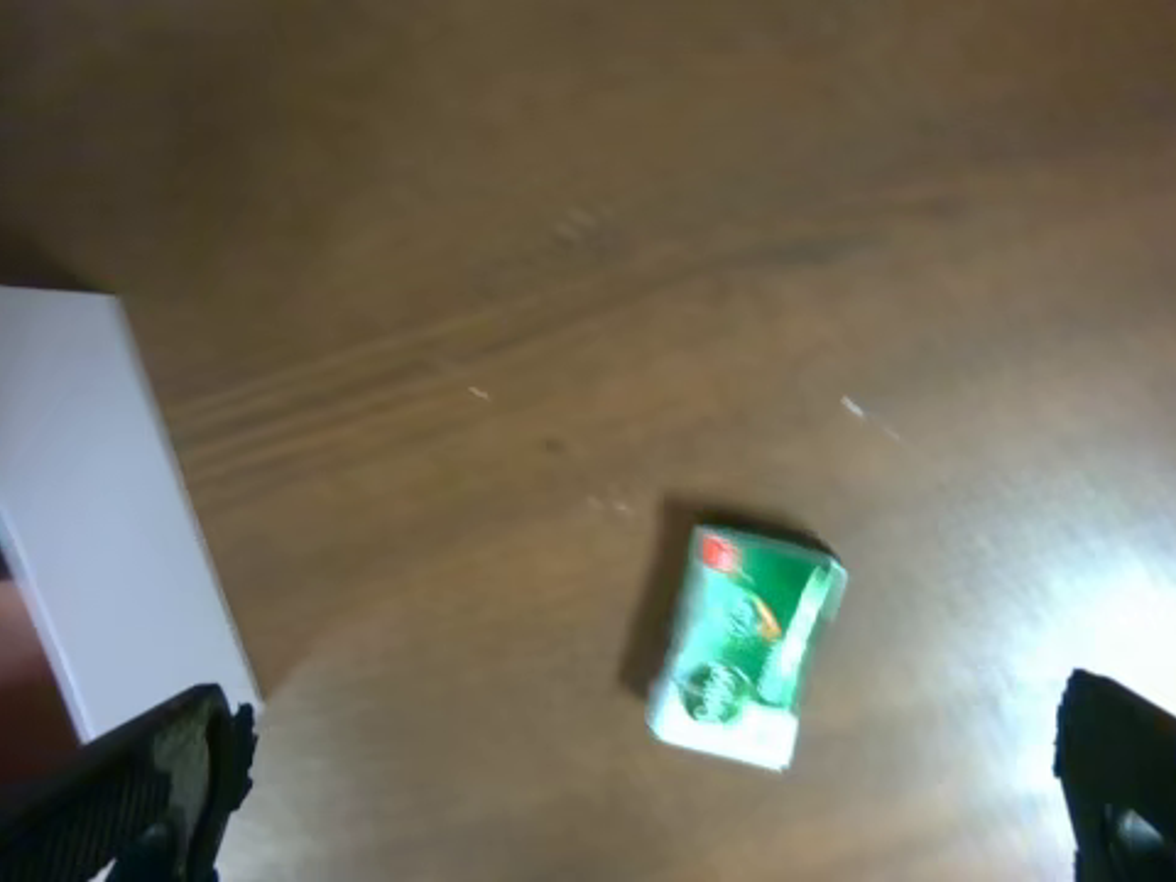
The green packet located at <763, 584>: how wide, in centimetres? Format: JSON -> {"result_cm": 5.1}
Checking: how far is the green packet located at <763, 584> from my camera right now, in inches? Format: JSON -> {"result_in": 11.8}
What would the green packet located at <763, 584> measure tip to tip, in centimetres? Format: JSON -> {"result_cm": 8.7}
